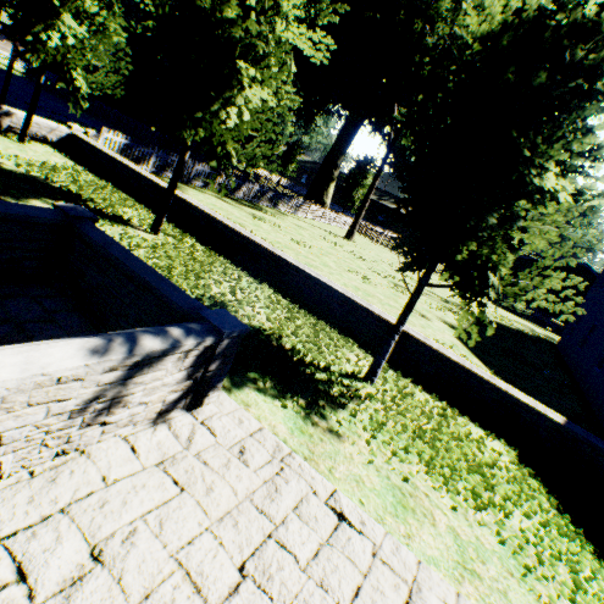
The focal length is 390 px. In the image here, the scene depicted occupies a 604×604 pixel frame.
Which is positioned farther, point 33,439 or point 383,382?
point 383,382

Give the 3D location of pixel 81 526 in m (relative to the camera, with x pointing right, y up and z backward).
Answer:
(-1.56, -1.58, -3.03)

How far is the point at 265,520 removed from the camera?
3.71 meters

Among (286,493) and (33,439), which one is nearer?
(33,439)

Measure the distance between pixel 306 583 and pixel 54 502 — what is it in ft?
6.66

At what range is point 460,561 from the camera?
423 centimetres

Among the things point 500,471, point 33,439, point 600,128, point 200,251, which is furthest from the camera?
point 200,251

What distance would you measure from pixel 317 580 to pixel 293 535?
408mm

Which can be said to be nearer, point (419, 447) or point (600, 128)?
point (600, 128)

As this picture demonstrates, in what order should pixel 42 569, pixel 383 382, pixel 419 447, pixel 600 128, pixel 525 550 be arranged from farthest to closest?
pixel 383 382 > pixel 419 447 > pixel 525 550 > pixel 600 128 > pixel 42 569

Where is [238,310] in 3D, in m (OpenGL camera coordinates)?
(-1.21, -0.13, -7.68)

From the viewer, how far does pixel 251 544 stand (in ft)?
11.3

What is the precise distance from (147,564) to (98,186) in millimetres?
11454

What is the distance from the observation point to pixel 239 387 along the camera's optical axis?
17.9 ft

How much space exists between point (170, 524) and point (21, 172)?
10319 millimetres

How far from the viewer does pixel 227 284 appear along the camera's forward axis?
29.3 feet

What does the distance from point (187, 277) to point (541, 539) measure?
23.6 feet

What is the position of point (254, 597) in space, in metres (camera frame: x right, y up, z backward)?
(-0.34, -2.14, -3.07)

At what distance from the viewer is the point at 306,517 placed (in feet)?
12.9

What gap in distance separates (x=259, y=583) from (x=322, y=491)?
4.22 feet

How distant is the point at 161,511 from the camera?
3.38 m

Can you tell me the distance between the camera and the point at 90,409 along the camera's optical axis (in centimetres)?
341

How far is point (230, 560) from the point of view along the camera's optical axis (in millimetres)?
3246
